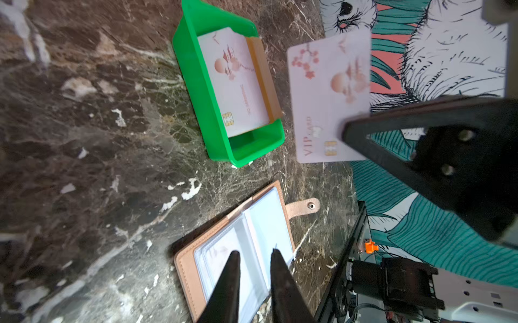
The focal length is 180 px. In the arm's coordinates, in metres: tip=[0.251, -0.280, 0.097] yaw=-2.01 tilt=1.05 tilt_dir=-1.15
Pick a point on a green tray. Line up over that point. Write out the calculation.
Green tray: at (204, 18)
Where the gripper would land: (174, 241)
Error right in the image: about -0.010 m (measured parallel to the ground, though from here the point appears right of the landing spot)
Error up in the image: about 0.176 m
Image right, in the arm's axes = (cos(yaw), sin(yaw)) = (cos(-2.01), sin(-2.01)) = (-0.425, -0.905)
Image up, in the arm's axes = (-sin(yaw), cos(yaw)) = (0.905, -0.425)
Move = error right * image right + error up * image up = -0.010 * (-0.425, -0.905) + 0.176 * (0.905, -0.425) = (0.164, -0.066) m
New position = tip + move = (0.251, -0.280) + (0.164, -0.066) = (0.415, -0.346) m
Length of the move = sqrt(0.164^2 + (-0.066)^2) = 0.177 m
Lined up already (within 0.02 m)? 0.177 >= 0.02, so no
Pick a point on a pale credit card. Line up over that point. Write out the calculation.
Pale credit card: at (328, 63)
Where the gripper would land: (174, 241)
Error right in the image: about 0.038 m
Error up in the image: about 0.116 m
Image right, in the arm's axes = (cos(yaw), sin(yaw)) = (cos(-2.01), sin(-2.01)) = (-0.425, -0.905)
Image up, in the arm's axes = (-sin(yaw), cos(yaw)) = (0.905, -0.425)
Move = error right * image right + error up * image up = 0.038 * (-0.425, -0.905) + 0.116 * (0.905, -0.425) = (0.089, -0.084) m
New position = tip + move = (0.251, -0.280) + (0.089, -0.084) = (0.340, -0.364) m
Length of the move = sqrt(0.089^2 + (-0.084)^2) = 0.122 m
Lined up already (within 0.02 m)? 0.122 >= 0.02, so no
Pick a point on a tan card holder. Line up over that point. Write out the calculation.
Tan card holder: at (306, 206)
Where the gripper would land: (174, 241)
Error right in the image: about 0.188 m
Error up in the image: about 0.024 m
Image right, in the arm's axes = (cos(yaw), sin(yaw)) = (cos(-2.01), sin(-2.01)) = (-0.425, -0.905)
Image up, in the arm's axes = (-sin(yaw), cos(yaw)) = (0.905, -0.425)
Move = error right * image right + error up * image up = 0.188 * (-0.425, -0.905) + 0.024 * (0.905, -0.425) = (-0.058, -0.180) m
New position = tip + move = (0.251, -0.280) + (-0.058, -0.180) = (0.193, -0.460) m
Length of the move = sqrt((-0.058)^2 + (-0.180)^2) = 0.189 m
Lined up already (within 0.02 m)? 0.189 >= 0.02, so no
